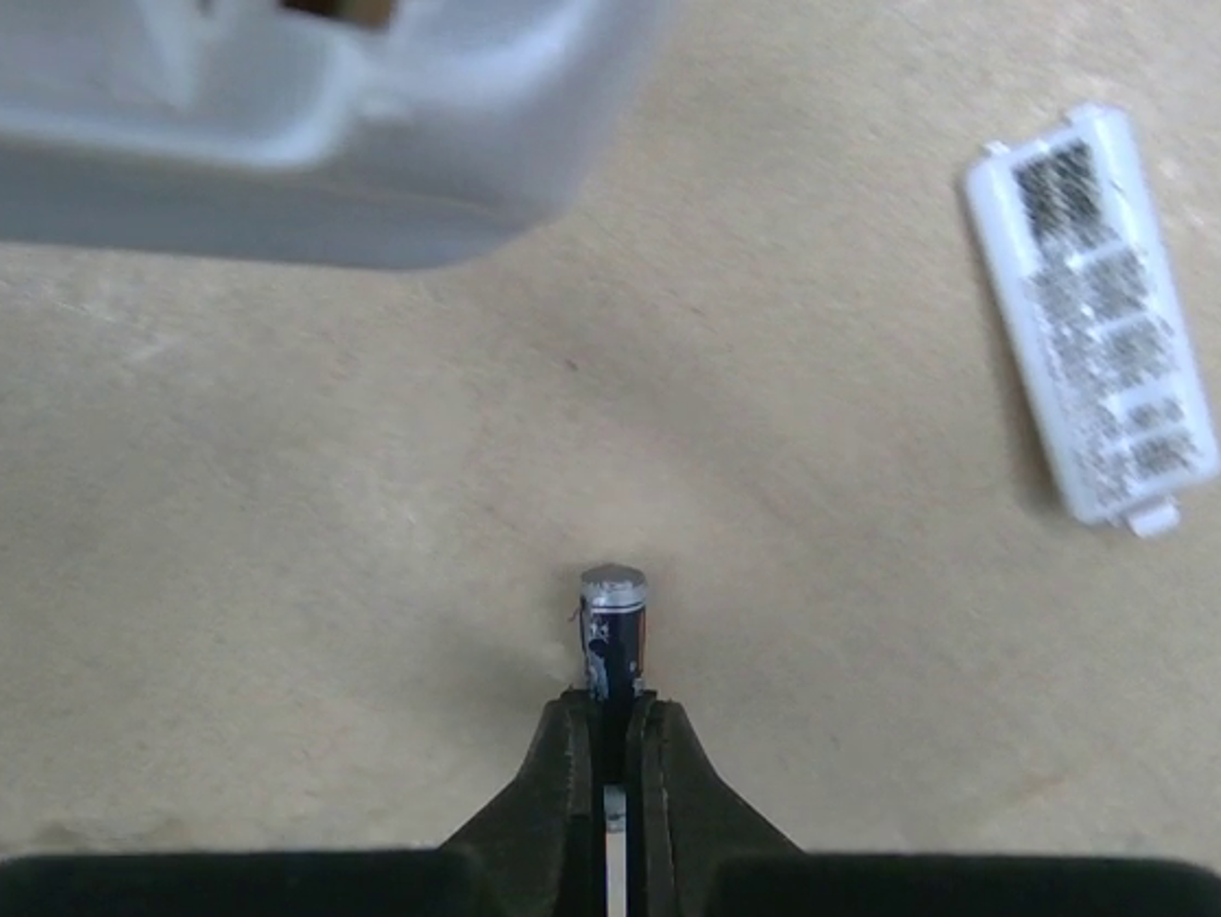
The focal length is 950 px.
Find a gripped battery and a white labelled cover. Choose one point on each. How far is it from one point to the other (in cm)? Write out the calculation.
Gripped battery: at (613, 613), depth ≈ 13.9 cm
White labelled cover: at (1095, 311), depth ≈ 13.6 cm
Offset across the image ≈ 8.2 cm
Depth offset = 13.9 - 13.6 = 0.3 cm
Total distance = √(offset across the image² + depth offset²) = √(8.2² + 0.3²) = 8.2 cm
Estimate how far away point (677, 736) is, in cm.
12.0
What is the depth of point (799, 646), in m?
0.157
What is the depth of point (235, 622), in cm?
15.0
